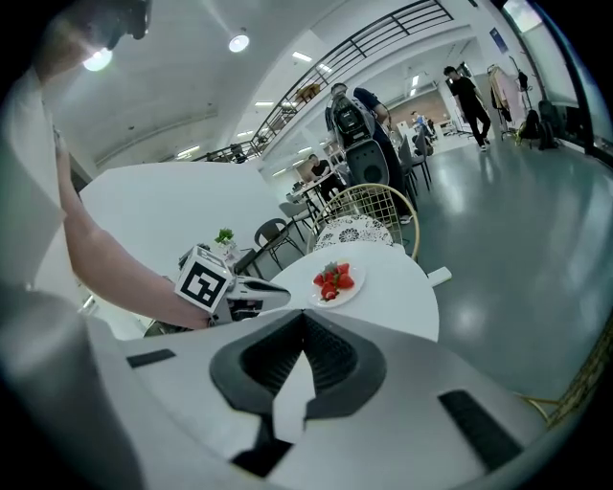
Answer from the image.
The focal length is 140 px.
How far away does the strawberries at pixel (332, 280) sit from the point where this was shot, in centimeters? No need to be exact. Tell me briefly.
The strawberries at pixel (332, 280) is at a depth of 32 centimeters.

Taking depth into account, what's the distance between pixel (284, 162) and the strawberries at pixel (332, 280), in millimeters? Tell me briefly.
The direct distance between pixel (284, 162) and the strawberries at pixel (332, 280) works out to 5001 millimeters.

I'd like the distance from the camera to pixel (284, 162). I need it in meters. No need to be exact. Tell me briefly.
Along the camera's viewing axis, pixel (284, 162) is 4.44 meters out.

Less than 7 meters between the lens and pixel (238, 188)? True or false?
True.

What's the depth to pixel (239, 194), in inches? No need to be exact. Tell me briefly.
The range from the camera to pixel (239, 194) is 126 inches.

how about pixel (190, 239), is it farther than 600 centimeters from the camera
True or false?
False.

